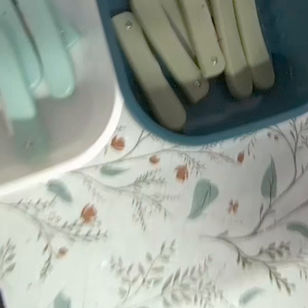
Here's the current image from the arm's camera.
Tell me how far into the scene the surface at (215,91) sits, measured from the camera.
31.0cm
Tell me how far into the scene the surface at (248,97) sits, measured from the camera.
31.1cm
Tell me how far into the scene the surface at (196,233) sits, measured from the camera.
30.4cm
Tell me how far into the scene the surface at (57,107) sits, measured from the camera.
29.1cm
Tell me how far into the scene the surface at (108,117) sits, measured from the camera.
24.8cm
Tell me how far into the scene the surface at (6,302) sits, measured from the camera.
28.3cm
